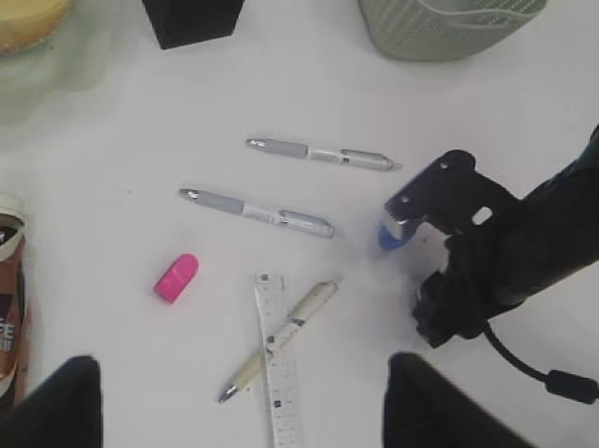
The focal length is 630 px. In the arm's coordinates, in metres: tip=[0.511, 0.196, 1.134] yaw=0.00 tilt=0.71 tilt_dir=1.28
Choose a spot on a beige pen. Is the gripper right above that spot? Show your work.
Beige pen: pixel (277, 338)
Going straight down, the gripper lands at: (114, 422)
Offset right in the image ~ 0.124 m
Offset up in the image ~ 0.065 m
Image right, in the arm's axes = (cos(yaw), sin(yaw)) = (cos(0.00), sin(0.00)) = (1.000, 0.000)
Image up, in the arm's axes = (-sin(yaw), cos(yaw)) = (0.000, 1.000)
Move = offset right * image right + offset up * image up = 0.124 * (1.000, 0.000) + 0.065 * (0.000, 1.000) = (0.124, 0.065) m
New position = tip + move = (0.511, 0.196) + (0.124, 0.065) = (0.635, 0.261) m
Length of the move = sqrt(0.124**2 + 0.065**2) = 0.140 m
Lined up (within 0.02 m)? 0.140 >= 0.02, so no
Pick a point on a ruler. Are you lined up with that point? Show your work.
Ruler: pixel (282, 382)
Going straight down, the gripper lands at: (114, 422)
Offset right in the image ~ 0.129 m
Offset up in the image ~ 0.032 m
Image right, in the arm's axes = (cos(yaw), sin(yaw)) = (cos(0.00), sin(0.00)) = (1.000, 0.000)
Image up, in the arm's axes = (-sin(yaw), cos(yaw)) = (0.000, 1.000)
Move = offset right * image right + offset up * image up = 0.129 * (1.000, 0.000) + 0.032 * (0.000, 1.000) = (0.129, 0.032) m
New position = tip + move = (0.511, 0.196) + (0.129, 0.032) = (0.640, 0.228) m
Length of the move = sqrt(0.129**2 + 0.032**2) = 0.133 m
Lined up (within 0.02 m)? 0.133 >= 0.02, so no
